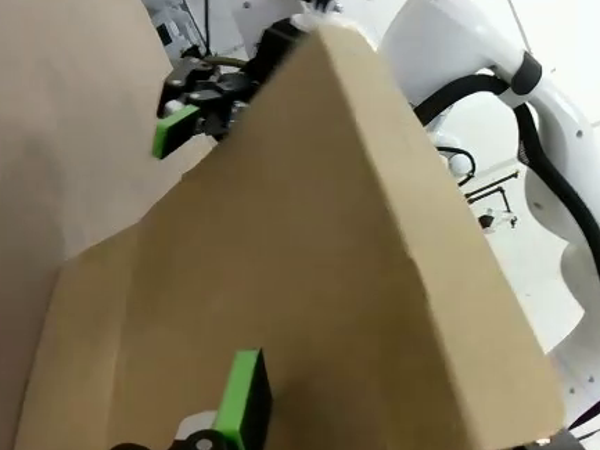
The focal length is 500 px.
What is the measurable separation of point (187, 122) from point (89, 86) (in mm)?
236

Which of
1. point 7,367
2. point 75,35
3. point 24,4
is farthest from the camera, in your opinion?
point 75,35

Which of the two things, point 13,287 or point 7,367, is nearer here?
point 7,367

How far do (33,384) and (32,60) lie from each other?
28.4 centimetres

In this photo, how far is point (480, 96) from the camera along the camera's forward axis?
375.4cm

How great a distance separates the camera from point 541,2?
347.3 cm

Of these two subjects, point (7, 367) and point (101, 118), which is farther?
point (101, 118)

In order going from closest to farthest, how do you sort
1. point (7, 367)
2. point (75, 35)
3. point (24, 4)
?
1. point (7, 367)
2. point (24, 4)
3. point (75, 35)

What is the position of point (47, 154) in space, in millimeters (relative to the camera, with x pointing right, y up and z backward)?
(-210, 59, -379)

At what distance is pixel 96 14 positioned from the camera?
1.774ft

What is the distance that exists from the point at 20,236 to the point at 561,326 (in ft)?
11.104

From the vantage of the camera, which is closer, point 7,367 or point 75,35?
point 7,367

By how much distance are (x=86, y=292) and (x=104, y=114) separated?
0.255m

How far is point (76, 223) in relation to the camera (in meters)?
0.387

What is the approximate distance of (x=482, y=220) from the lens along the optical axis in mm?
2823

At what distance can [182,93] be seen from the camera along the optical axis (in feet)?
1.017

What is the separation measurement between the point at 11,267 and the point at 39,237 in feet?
0.140

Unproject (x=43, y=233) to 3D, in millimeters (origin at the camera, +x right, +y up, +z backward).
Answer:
(-192, -6, -342)

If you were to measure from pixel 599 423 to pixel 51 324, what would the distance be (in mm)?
3331

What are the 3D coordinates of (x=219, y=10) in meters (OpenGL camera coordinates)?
(-0.627, 1.625, -3.546)

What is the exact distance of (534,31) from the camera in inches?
140.20

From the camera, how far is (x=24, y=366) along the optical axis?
0.276 metres

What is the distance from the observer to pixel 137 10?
2.229ft
